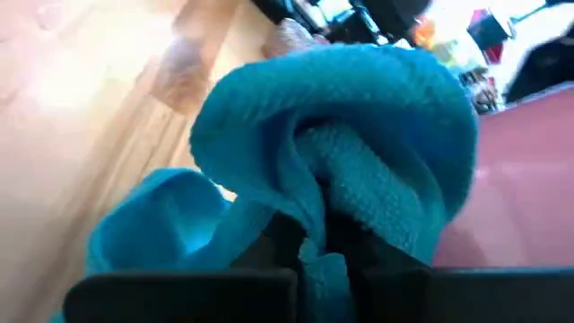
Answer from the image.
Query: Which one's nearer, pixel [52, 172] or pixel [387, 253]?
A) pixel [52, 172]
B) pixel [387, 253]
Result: B
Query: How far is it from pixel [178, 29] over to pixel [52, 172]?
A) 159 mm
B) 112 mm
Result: A
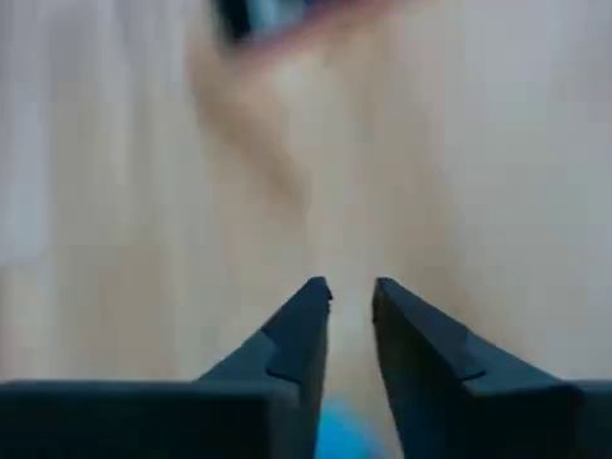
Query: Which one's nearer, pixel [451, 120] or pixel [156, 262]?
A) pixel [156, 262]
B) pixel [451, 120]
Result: B
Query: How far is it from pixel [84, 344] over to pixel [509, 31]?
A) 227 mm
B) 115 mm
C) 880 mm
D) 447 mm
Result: A
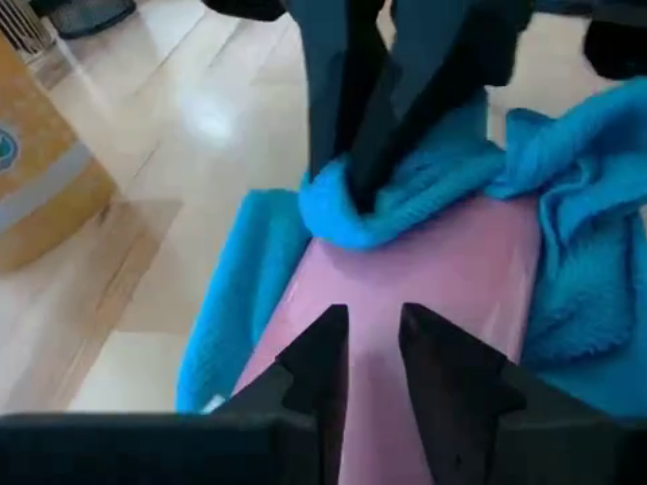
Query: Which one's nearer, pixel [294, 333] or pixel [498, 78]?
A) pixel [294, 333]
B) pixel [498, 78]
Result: A
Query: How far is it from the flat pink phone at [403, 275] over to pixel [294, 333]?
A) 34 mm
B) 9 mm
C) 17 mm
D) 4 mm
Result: A
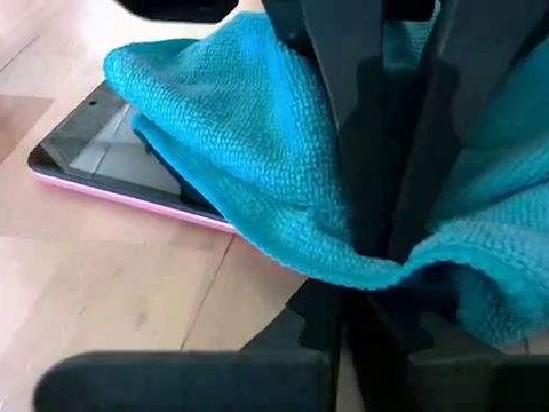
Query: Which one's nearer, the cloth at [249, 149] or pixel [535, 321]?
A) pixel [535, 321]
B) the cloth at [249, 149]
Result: A
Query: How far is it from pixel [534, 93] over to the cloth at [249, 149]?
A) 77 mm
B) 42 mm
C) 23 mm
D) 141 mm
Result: A
